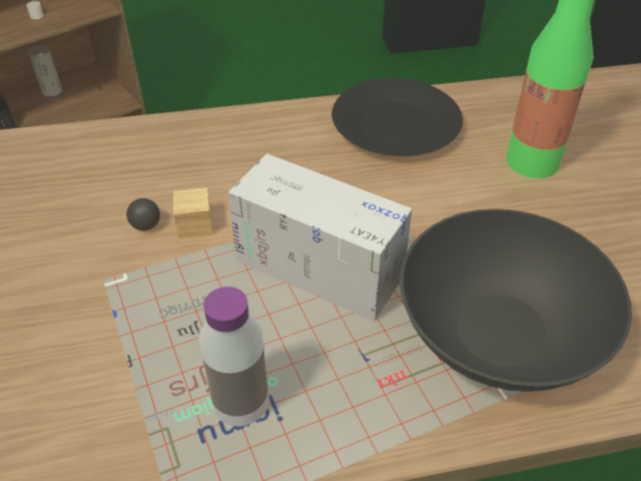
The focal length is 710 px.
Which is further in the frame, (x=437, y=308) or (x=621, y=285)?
(x=437, y=308)

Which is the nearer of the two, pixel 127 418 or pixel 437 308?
pixel 127 418

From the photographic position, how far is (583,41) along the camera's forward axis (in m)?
0.66

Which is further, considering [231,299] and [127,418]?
[127,418]

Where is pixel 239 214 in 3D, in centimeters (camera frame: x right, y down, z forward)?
(-7.2, -2.3, 63.3)

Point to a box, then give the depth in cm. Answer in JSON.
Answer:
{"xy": [319, 234], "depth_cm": 59.3}

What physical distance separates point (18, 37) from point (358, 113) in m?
1.16

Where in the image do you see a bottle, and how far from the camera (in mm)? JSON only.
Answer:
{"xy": [233, 358], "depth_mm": 498}

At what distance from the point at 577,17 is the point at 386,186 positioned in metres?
0.25

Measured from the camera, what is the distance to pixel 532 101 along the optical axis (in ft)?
2.33

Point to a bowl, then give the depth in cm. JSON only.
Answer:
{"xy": [515, 300], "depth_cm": 64.4}

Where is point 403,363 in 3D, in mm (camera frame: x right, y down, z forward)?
(70, 105, 602)

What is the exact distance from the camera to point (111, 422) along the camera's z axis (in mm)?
566

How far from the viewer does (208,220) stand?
0.70 metres

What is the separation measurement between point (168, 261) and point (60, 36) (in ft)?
5.12

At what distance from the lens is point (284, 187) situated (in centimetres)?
62.4

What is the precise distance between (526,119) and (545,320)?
22.1 cm

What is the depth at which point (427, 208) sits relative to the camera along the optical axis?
0.74 metres

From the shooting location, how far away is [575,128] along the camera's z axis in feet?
2.73

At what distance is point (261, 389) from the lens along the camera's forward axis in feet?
1.79

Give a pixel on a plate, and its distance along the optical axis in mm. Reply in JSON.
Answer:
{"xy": [397, 117], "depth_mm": 839}
